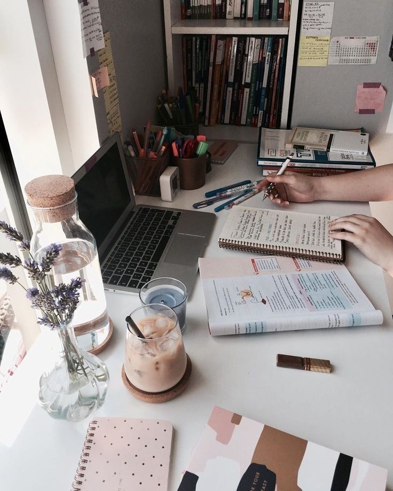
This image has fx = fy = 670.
Q: Depth of the handwritten note on wall located at (x=111, y=88) minus depth of the spot at pixel (x=131, y=383) (cm)? Return JSON.
A: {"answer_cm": 32.7}
Q: whether the spiral notebook located at (x=281, y=234) is farther from the viewer than the drinking glass with iced coffee located at (x=155, y=349)
Return JSON.
A: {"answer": true}
Q: Who's closer to the camera, the laptop located at (x=136, y=226) or the open textbook located at (x=281, y=296)? Return JSON.
A: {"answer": "open textbook"}
Q: Guess how far the spot at pixel (x=82, y=330) is from the lens. In cm, please. Return JSON.
A: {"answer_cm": 89.7}
Q: I need to know which of the spot at pixel (x=256, y=6) and the spot at pixel (x=330, y=289) is farther from the camera. Return JSON.
A: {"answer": "spot at pixel (x=256, y=6)"}
Q: Measure the spot at pixel (x=82, y=330) to the handwritten note on wall located at (x=111, y=88), straight line. In cm, please. Return JSON.
A: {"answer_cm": 48.9}
Q: Find the distance between the open textbook located at (x=281, y=296) and the laptop located at (x=136, y=226). In cm, please. Return JSON.
A: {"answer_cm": 30.5}
